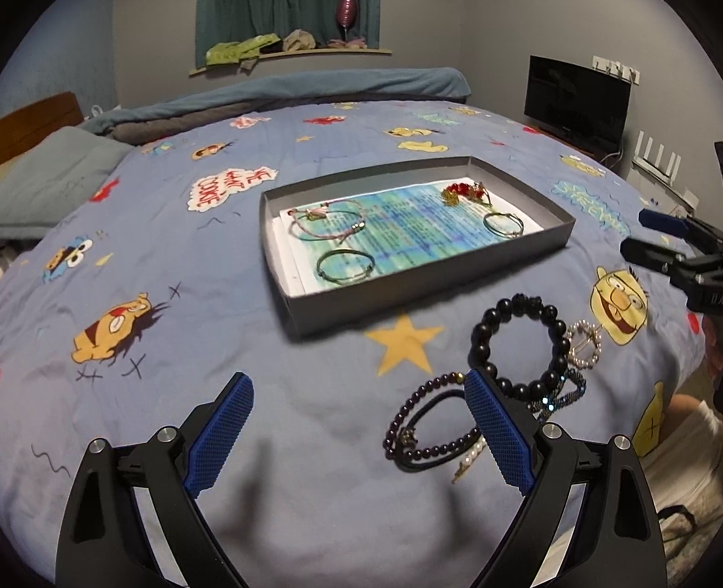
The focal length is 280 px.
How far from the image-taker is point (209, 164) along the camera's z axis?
488mm

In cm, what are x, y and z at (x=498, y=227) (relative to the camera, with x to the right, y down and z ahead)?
(14.9, -7.3, 27.9)

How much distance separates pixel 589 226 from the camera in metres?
0.296

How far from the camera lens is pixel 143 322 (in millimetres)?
188

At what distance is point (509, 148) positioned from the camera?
0.537 metres

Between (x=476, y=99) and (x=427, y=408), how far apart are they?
8.453 ft

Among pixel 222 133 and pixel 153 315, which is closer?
pixel 153 315

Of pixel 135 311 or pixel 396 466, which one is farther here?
pixel 135 311

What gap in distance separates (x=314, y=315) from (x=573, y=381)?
19.7 cm

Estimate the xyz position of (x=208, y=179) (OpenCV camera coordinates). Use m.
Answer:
(-0.269, -0.203, 0.421)

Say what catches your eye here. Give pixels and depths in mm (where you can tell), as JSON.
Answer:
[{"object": "pearl ring clip", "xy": [584, 345]}, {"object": "grey box lid", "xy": [430, 287], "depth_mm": 201}, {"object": "red-gold ornament", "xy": [464, 192], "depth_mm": 330}, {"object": "blue cartoon bedcover", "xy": [176, 250], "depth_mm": 272}, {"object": "black bead bracelet", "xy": [520, 345]}, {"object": "dark small-bead bracelet", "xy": [430, 426]}]

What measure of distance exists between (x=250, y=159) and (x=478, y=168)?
16.30 inches

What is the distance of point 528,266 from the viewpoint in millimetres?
226

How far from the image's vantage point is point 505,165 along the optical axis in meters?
0.437

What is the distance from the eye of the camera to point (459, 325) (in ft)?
0.632

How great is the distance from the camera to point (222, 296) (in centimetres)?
21.7

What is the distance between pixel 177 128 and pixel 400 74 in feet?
3.230
